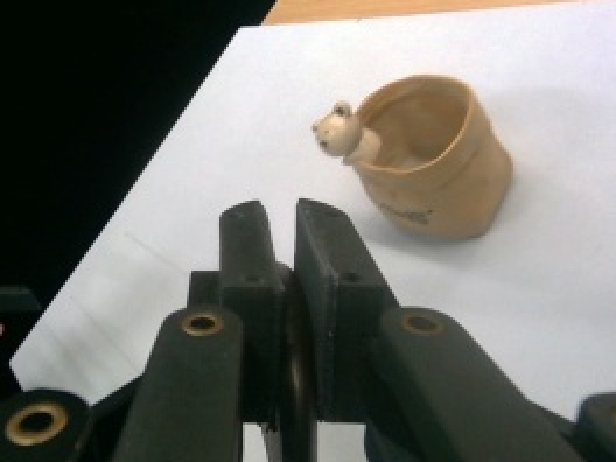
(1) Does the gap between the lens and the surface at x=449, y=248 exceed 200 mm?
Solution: yep
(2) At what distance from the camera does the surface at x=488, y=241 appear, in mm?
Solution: about 319 mm
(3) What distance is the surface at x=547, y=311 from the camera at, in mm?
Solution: about 282 mm
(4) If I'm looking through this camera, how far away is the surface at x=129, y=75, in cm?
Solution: about 118.2 cm
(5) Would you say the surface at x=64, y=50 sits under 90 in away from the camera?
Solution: yep
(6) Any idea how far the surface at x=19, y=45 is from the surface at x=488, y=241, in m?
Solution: about 1.066 m
